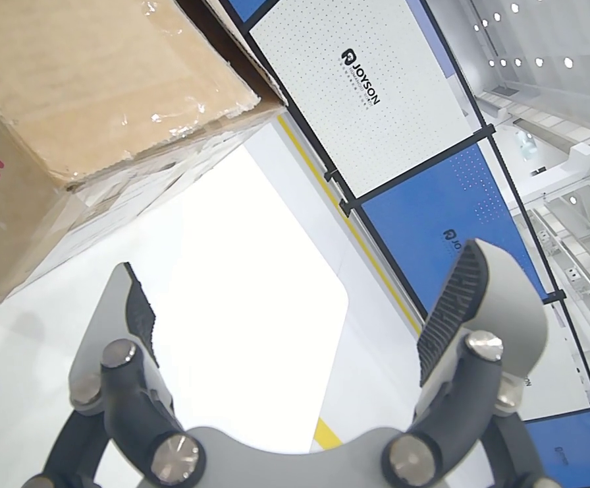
### is the surface at (391, 111) nearer to camera compared to the surface at (536, 407)
(yes/no)
Yes.

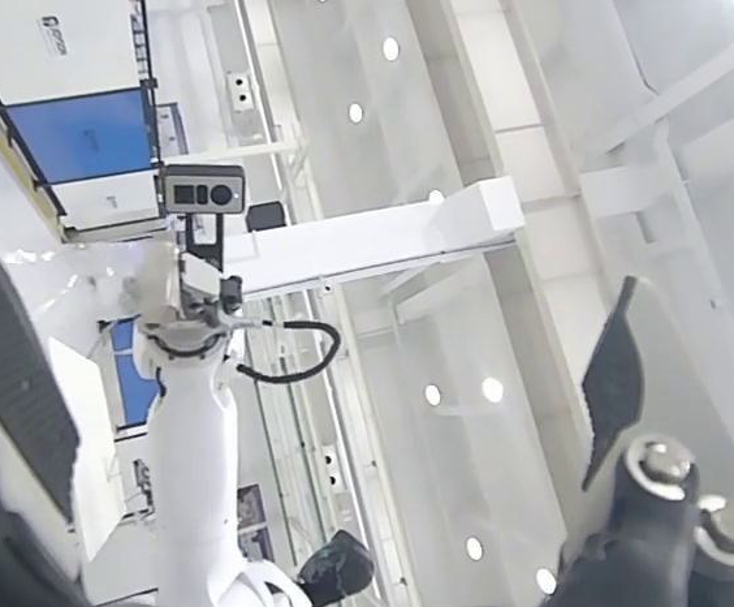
### is the surface at (217, 318) nearer to camera compared to the surface at (574, 261)
(yes/no)
Yes.

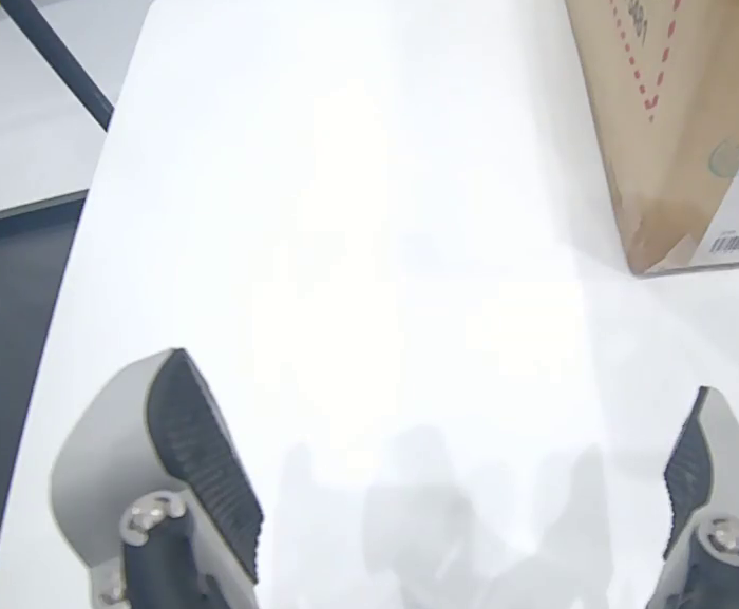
### is the surface at (290, 192) nearer to camera compared to the surface at (259, 57)
(yes/no)
Yes.

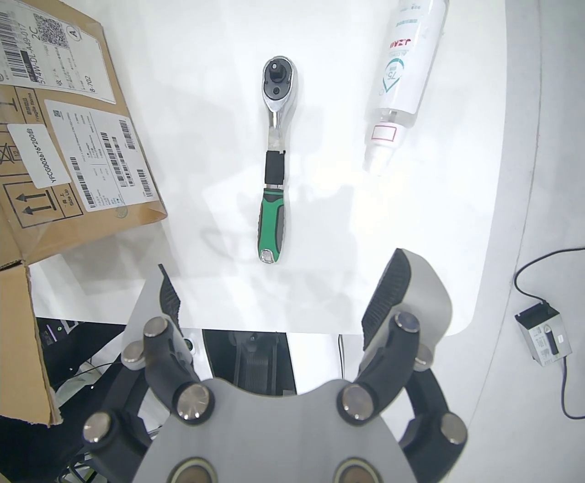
### is the surface at (476, 161) nearer to camera compared to the white bottle at (403, 78)
(yes/no)
No.

